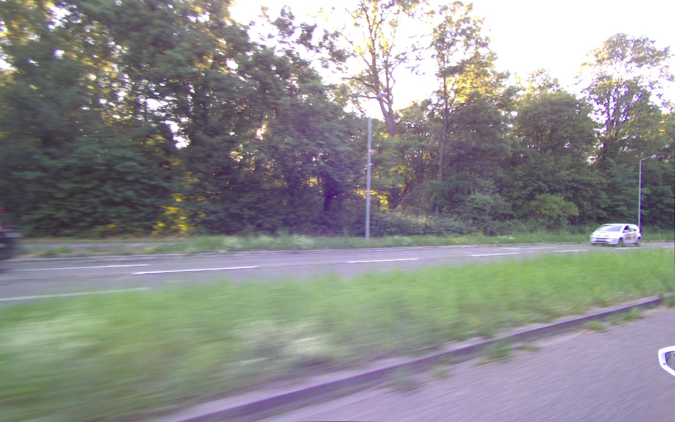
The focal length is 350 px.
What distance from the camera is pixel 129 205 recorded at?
52.2 feet

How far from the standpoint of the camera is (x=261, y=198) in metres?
19.2

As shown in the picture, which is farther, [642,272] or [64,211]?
[64,211]

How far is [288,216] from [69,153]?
1016 cm

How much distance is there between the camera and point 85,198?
47.9 feet

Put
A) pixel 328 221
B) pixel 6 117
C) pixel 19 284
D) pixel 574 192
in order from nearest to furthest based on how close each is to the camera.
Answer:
1. pixel 19 284
2. pixel 6 117
3. pixel 328 221
4. pixel 574 192

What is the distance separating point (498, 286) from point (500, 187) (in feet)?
111

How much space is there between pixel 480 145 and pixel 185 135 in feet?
78.1

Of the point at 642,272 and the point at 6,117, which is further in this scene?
the point at 6,117

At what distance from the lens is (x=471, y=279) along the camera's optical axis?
6027 mm

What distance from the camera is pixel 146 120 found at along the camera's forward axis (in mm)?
15746

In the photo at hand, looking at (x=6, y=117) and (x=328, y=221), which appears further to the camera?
(x=328, y=221)

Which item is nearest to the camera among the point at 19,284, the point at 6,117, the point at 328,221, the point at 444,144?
the point at 19,284

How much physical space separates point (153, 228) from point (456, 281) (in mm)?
16962

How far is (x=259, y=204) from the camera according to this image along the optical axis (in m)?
18.9

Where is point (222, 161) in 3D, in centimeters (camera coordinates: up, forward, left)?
(248, 1709, 584)

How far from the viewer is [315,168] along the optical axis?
17.0m

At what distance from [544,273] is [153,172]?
16.8 meters

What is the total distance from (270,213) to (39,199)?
10.0 metres

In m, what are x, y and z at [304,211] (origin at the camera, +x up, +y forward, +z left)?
(0.08, 19.79, 2.05)

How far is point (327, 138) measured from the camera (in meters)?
17.2

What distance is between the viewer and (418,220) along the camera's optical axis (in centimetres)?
2487

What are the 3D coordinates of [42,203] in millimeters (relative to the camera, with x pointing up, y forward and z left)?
(389, 14083, 12107)
